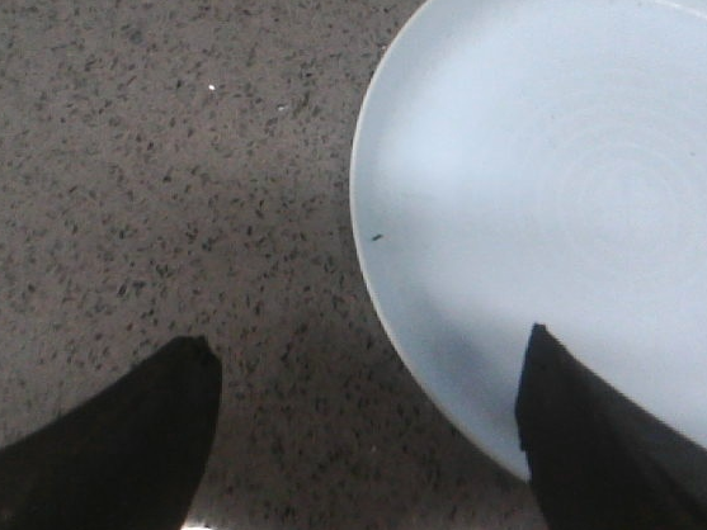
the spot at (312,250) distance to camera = 8 inches
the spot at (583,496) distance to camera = 4 inches
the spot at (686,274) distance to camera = 8 inches
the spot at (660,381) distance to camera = 8 inches
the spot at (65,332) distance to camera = 8 inches
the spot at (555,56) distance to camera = 9 inches
